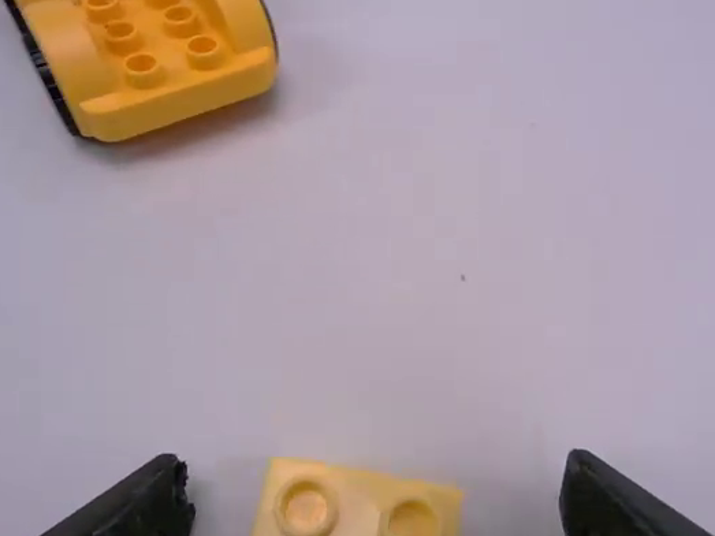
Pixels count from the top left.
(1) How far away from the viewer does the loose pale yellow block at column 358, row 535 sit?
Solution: 8.1 cm.
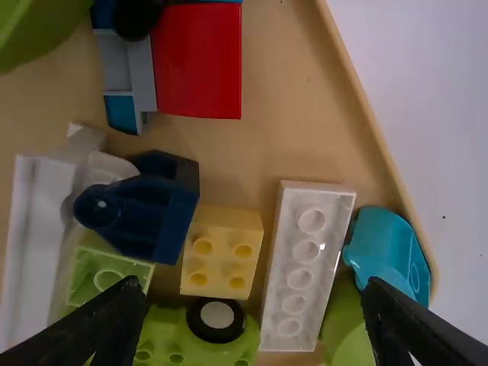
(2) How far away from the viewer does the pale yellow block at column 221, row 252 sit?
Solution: 12.9 cm.
